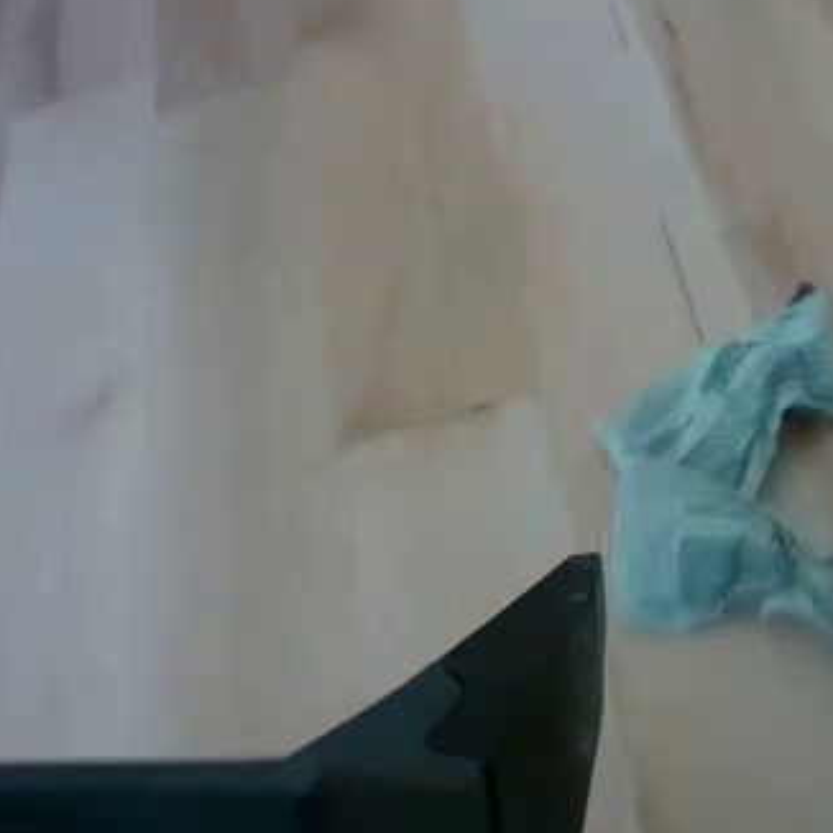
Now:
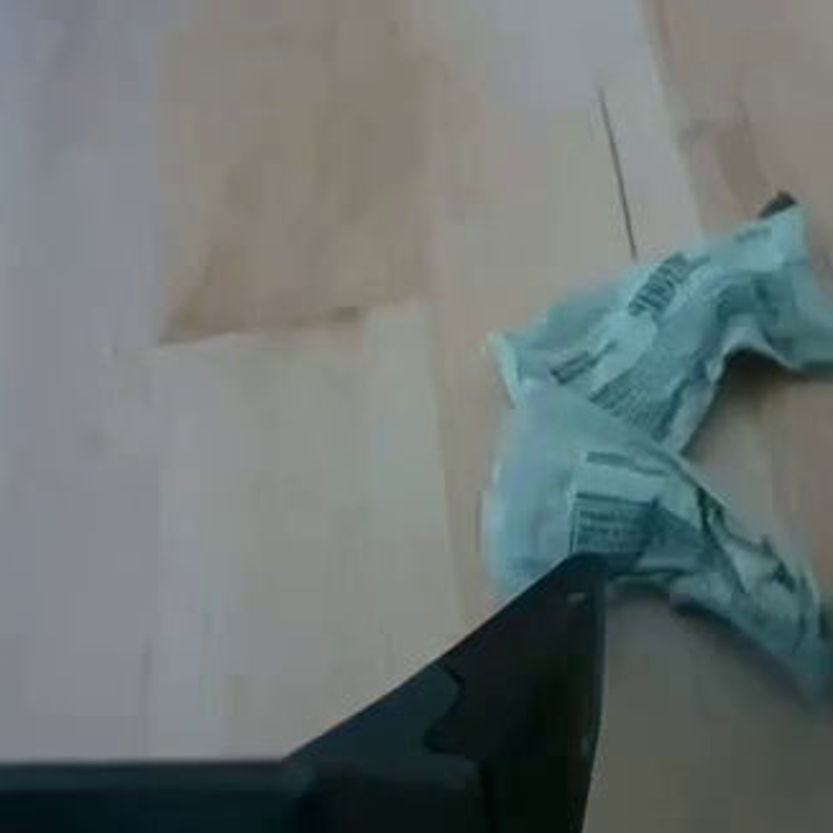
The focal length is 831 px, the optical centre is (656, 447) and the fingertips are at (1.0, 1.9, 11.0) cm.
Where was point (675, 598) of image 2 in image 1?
[765, 613]
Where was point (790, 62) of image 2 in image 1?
[808, 167]
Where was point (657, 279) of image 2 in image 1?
[720, 361]
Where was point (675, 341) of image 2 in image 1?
[740, 407]
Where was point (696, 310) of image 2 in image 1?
[753, 381]
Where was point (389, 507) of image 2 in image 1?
[532, 560]
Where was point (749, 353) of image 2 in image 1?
[799, 409]
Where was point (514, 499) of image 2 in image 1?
[632, 549]
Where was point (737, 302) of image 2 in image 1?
[784, 371]
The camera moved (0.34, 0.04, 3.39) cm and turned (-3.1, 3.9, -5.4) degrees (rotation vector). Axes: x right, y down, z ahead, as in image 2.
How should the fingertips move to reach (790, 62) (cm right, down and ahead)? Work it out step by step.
Match in image 1: (808, 167)
Lens distortion: small
Without the rotation = (808, 167) rotated by (3.1, -3.9, 5.4) degrees = (781, 133)
Shift in y = 133 - 62 = 71 px
Pixels from centre = 133 - 447 = -314 px
Depth = (focal length * move down - pixels from centre * move ahead) / shift = (831 * 0.04 - (-314) * 3.39) / 71 = (33.24 - (-1064.46)) / 71 = 1097.7 / 71 = 15.5 cm
Right of the camera = (x - centre x) * depth / focal length = (790 - 656) * 15.5 / 831 = 2.5 cm
Down from the camera = (y - centre y) * depth / focal length = (62 - 447) * 15.5 / 831 = -7.2 cm
Offset = (right, down, depth) - fingertips = (2.5, -7.2, 15.5) - (1.0, 1.9, 11.0) = (1.5, -9.1, 4.5) cm
Would closing now pinch that exact spot? no
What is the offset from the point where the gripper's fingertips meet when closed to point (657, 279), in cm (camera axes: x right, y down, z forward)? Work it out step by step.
Match in image 1: (720, 361)
Lens distortion: small
Without the rotation = (720, 361) rotated by (3.1, -3.9, 5.4) degrees = (674, 319)
Shift in y = 319 - 279 = 40 px
Pixels from centre = 319 - 447 = -128 px
Depth = (focal length * move down - pixels from centre * move ahead) / shift = (831 * 0.04 - (-128) * 3.39) / 40 = (33.24 - (-433.92)) / 40 = 467.16 / 40 = 11.7 cm
Right of the camera = (x - centre x) * depth / focal length = (657 - 656) * 11.7 / 831 = 0.0 cm
Down from the camera = (y - centre y) * depth / focal length = (279 - 447) * 11.7 / 831 = -2.4 cm
Offset = (right, down, depth) - fingertips = (0.0, -2.4, 11.7) - (1.0, 1.9, 11.0) = (-1.0, -4.3, 0.7) cm
Would closing now pinch that exact spot? no
